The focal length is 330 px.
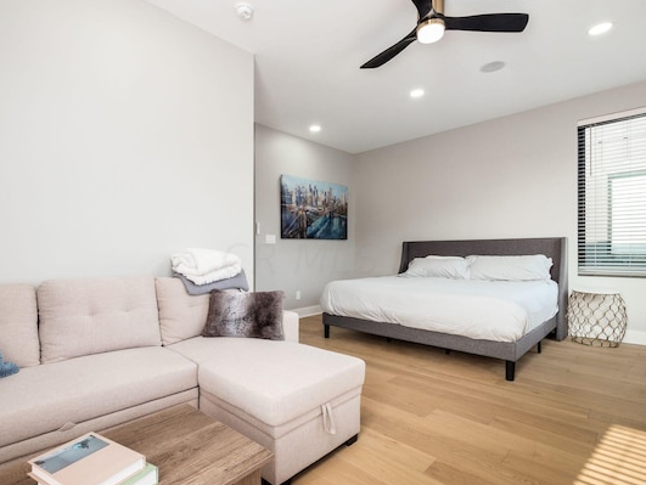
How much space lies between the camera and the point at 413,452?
5.44ft

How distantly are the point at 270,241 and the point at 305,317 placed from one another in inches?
52.0

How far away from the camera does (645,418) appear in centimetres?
209

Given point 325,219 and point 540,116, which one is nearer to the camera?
point 540,116

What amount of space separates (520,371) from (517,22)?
100 inches

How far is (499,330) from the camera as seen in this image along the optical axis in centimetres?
263

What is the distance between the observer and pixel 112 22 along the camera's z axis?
2.16m

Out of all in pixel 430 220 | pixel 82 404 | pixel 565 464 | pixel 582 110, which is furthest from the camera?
pixel 430 220

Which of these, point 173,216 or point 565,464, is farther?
point 173,216

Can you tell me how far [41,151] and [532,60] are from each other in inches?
152

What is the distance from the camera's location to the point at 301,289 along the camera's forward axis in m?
4.97

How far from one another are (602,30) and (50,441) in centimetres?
429

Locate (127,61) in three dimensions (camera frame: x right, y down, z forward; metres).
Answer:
(-1.32, -1.21, 2.21)

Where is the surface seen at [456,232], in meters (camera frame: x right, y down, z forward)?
(1.85, -0.12, 4.85)

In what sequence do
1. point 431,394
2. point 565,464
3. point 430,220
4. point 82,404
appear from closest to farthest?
point 82,404, point 565,464, point 431,394, point 430,220

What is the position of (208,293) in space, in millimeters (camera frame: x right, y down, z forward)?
(-790, 354, 2226)

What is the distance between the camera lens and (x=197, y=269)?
221cm

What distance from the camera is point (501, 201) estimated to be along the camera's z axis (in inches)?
176

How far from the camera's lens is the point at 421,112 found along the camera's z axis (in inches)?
170

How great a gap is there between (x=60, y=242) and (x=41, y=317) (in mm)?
475

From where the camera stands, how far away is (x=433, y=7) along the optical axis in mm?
2194

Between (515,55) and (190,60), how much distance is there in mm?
2730

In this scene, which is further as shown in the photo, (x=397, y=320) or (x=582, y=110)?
(x=582, y=110)
